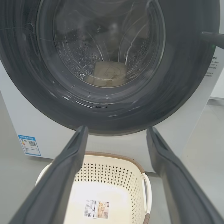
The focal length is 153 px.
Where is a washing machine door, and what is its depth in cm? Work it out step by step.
Pixel: (182, 77)
Opposite edges: (4, 68), (208, 68)
Size in pixels = 208 - 4 = 204 px
Actual size ≈ 44.6 cm
Depth = focal length * actual size / size in pixels = 153 * 44.6 / 204 = 33.5 cm
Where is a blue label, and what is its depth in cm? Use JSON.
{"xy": [29, 144], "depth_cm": 56.9}
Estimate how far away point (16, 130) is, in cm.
53.1
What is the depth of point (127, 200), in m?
0.506
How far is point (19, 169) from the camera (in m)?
0.582
